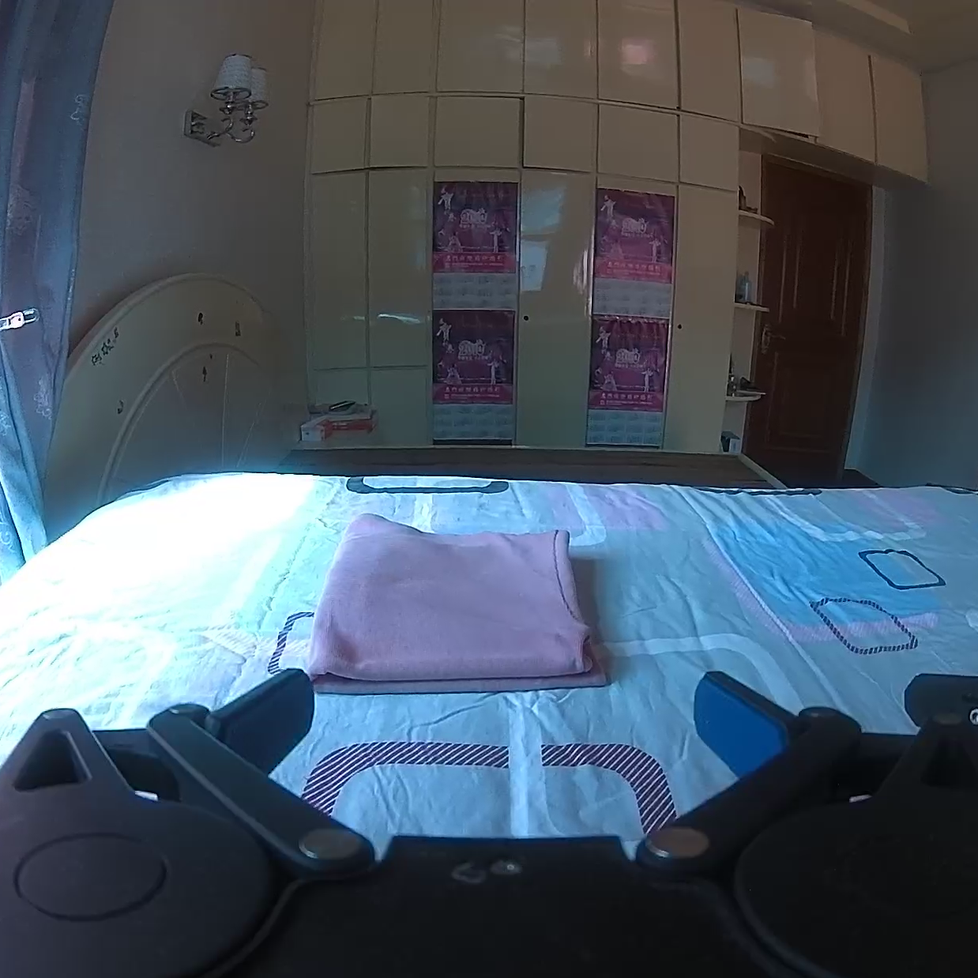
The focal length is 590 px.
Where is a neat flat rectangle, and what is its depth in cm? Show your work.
Position in the image: (449, 608)
Opposite edges: (317, 604), (579, 600)
Size in the image = sqrt((579 - 317)**2 + (604 - 600)**2) = 262 px
True size ~ 24.5 cm
Distance from the camera = focal length * true size / size in the image = 590 * 24.5 / 262 = 55.2 cm
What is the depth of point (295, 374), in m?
2.397
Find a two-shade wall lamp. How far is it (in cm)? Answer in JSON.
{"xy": [231, 103], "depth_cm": 119.7}
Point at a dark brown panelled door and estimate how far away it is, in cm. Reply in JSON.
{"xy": [809, 324], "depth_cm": 314.9}
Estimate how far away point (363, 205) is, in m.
2.351
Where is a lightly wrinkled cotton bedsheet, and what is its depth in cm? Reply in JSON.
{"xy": [678, 599], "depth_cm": 62.2}
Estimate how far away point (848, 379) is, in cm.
330.7
